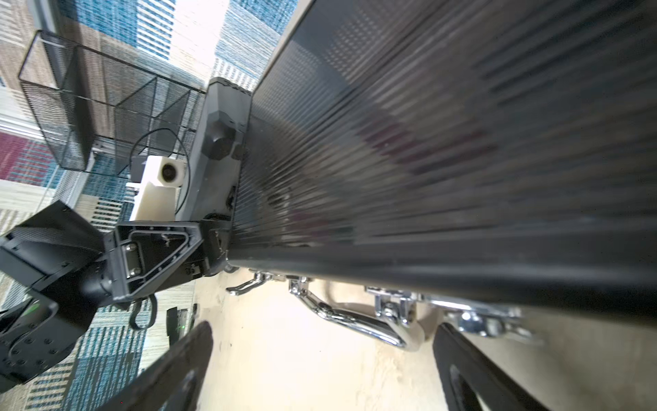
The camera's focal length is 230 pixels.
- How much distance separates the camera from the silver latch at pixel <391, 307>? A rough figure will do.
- Roughly 4 in.
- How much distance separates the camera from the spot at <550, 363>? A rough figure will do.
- Roughly 4 in.
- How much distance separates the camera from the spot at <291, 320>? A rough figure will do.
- Roughly 10 in.
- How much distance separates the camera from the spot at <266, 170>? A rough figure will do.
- Roughly 8 in.
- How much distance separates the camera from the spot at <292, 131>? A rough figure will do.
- Roughly 7 in.
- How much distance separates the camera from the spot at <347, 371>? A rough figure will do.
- Roughly 7 in.
